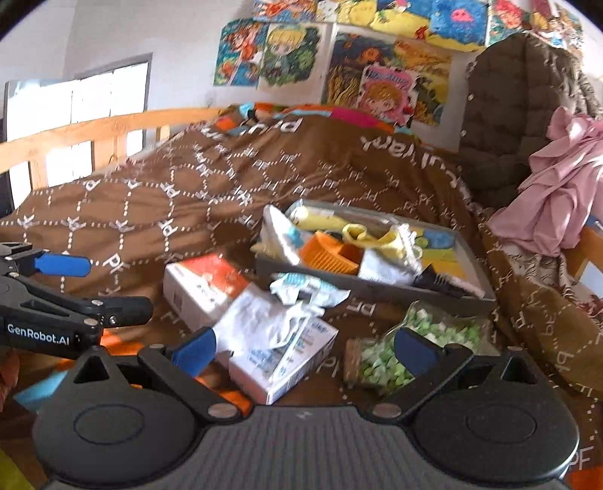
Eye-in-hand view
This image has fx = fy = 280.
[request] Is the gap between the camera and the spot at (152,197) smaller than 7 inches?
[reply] No.
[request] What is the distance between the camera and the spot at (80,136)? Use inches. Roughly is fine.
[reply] About 17 inches.
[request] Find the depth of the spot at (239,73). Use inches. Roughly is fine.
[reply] About 43 inches.
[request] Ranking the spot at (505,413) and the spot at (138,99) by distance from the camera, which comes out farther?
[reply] The spot at (138,99).
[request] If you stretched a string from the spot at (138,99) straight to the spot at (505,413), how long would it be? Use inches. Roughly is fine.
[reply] About 75 inches.
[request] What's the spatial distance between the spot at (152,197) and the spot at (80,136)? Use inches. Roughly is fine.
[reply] About 12 inches.
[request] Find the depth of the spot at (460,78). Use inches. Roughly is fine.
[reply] About 34 inches.
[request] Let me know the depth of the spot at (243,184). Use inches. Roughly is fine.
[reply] About 23 inches.
